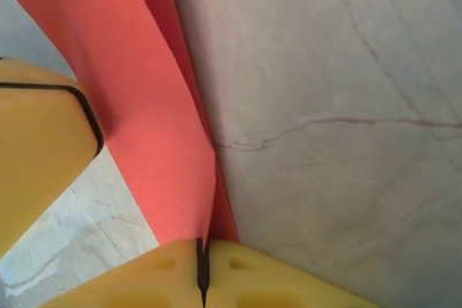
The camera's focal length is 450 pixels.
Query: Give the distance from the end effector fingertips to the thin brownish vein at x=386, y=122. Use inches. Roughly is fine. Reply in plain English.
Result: The Euclidean distance from the gripper fingertips to the thin brownish vein at x=386, y=122 is 2 in.
